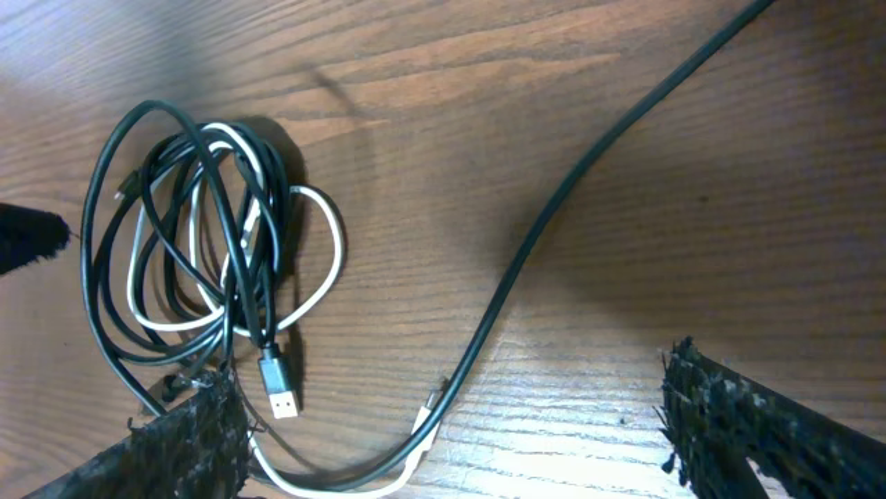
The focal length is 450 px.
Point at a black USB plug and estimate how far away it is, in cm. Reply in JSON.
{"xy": [272, 362], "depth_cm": 20.6}
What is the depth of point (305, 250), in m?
0.22
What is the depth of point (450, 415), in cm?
17.4
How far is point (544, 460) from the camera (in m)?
0.15
